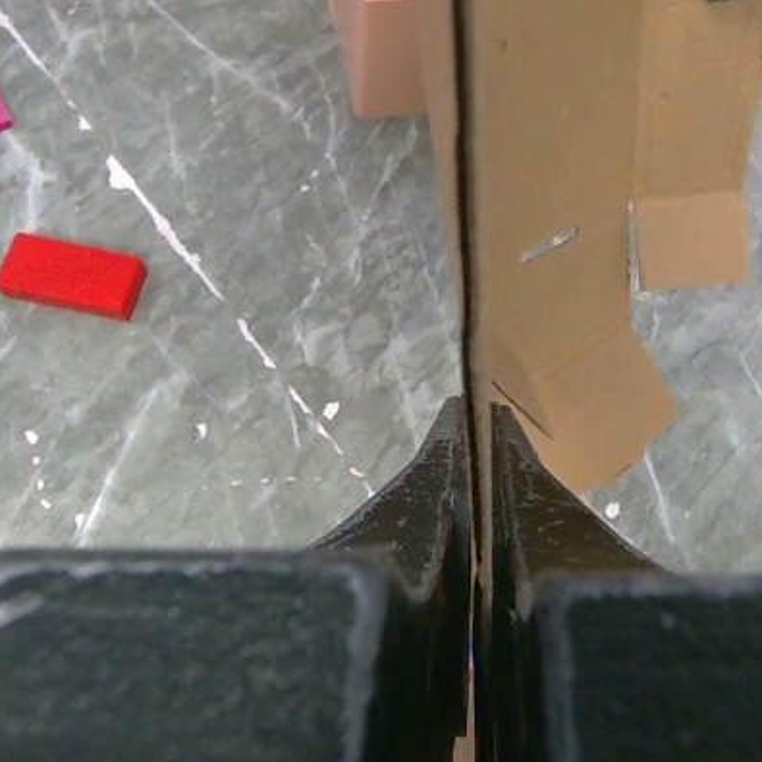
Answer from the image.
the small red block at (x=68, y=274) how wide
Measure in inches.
1.3 inches

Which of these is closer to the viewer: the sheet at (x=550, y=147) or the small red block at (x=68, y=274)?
the sheet

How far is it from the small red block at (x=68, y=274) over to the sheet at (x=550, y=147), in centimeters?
23.2 centimeters

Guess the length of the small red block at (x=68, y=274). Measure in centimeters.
6.1 centimeters

